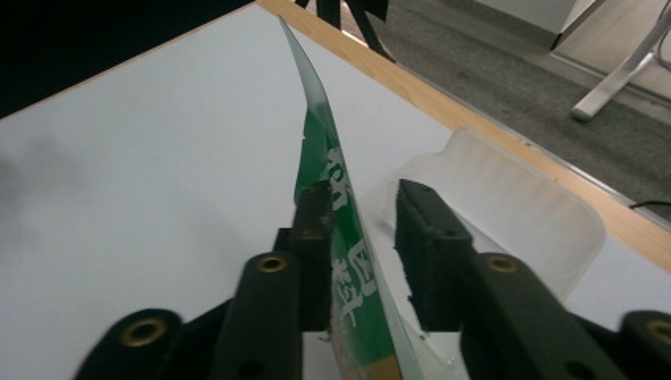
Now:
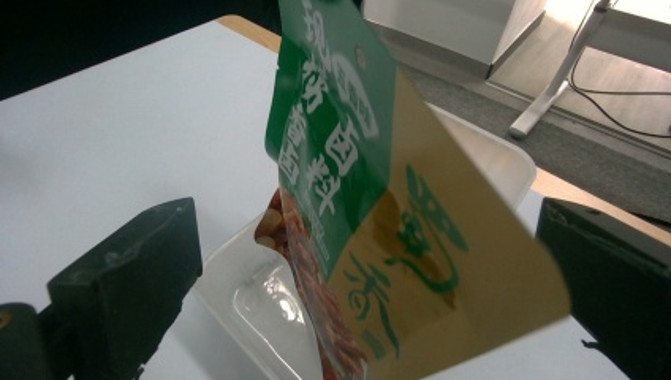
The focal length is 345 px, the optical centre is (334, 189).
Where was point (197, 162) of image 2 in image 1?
[230, 172]
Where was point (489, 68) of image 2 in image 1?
[557, 38]
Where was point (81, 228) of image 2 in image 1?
[121, 240]
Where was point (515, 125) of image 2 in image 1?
[579, 106]
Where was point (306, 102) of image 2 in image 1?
[331, 197]
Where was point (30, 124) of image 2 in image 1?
[78, 123]
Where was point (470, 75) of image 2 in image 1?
[534, 45]
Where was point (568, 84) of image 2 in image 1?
[653, 57]
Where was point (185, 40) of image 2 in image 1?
[224, 28]
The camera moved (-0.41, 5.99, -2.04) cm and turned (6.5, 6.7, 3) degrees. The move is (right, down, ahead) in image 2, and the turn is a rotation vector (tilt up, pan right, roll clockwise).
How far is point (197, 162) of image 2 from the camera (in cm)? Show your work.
Match in image 1: (230, 172)
Lens distortion: small
With the camera's turn undone = (230, 172) rotated by (-6.5, -6.7, -3) degrees = (184, 218)
Parallax in y = 218 - 162 = 56 px
Pixels from centre = 218 - 189 = 29 px
Depth = (focal length * move down - pixels from centre * move ahead) / parallax = (345 * 5.99 - 29 * (-2.04)) / 56 = (2066.55 - (-59.16)) / 56 = 2125.71 / 56 = 38.0 cm
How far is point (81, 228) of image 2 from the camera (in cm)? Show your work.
Match in image 1: (121, 240)
Lens distortion: small
With the camera's turn undone = (121, 240) rotated by (-6.5, -6.7, -3) degrees = (58, 301)
Parallax in y = 301 - 228 = 73 px
Pixels from centre = 301 - 189 = 112 px
Depth = (focal length * move down - pixels from centre * move ahead) / parallax = (345 * 5.99 - 112 * (-2.04)) / 73 = (2066.55 - (-228.48)) / 73 = 2295.03 / 73 = 31.4 cm
